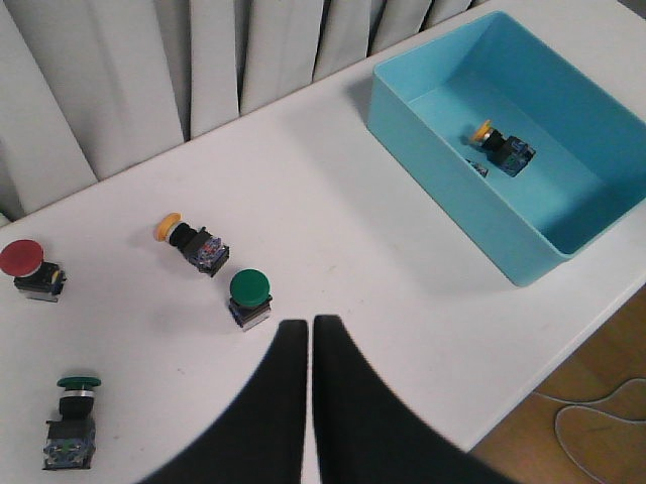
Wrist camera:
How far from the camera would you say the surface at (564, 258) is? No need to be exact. 504 mm
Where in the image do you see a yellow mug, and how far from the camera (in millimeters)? No yellow mug in view
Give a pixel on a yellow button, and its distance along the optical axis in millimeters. (189, 237), 550 mm
